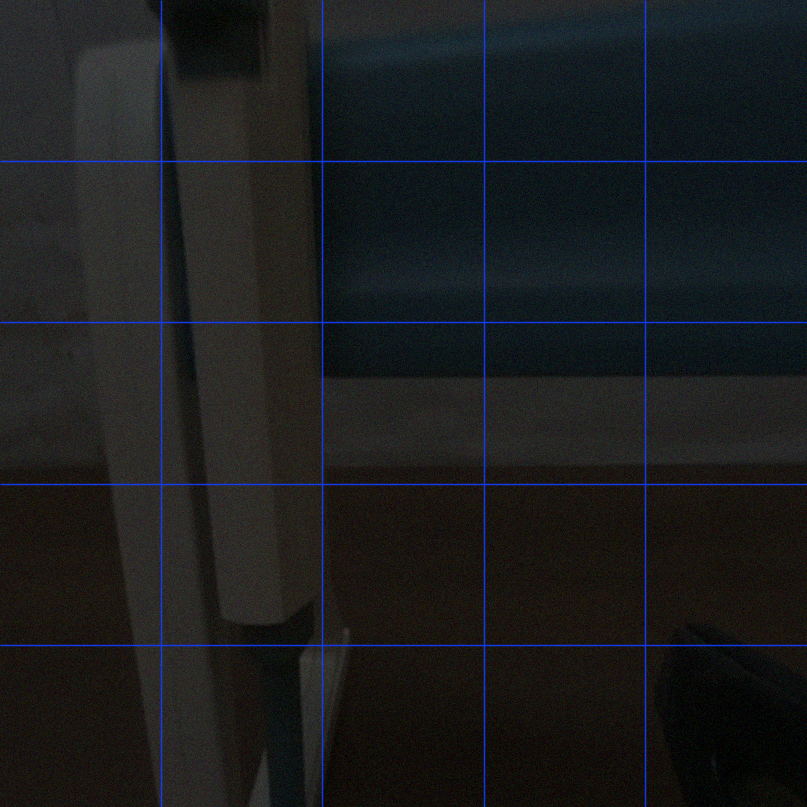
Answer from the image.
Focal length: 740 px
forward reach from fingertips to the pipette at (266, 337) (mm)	50
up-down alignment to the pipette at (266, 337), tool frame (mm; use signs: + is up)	+22
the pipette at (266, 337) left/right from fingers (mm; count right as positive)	-10
